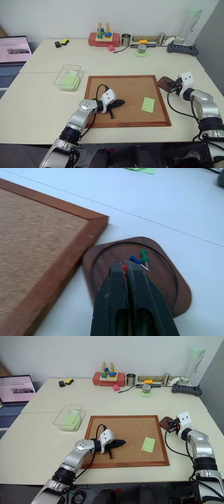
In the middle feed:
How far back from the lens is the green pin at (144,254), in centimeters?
approx. 14.5 cm
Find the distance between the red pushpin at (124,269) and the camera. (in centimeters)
approx. 8.9 cm
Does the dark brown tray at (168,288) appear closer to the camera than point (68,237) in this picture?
yes
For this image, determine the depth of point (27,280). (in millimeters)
approx. 118 mm
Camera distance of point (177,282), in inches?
approx. 5.2 in
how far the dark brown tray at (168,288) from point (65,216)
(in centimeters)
approx. 14.4 cm
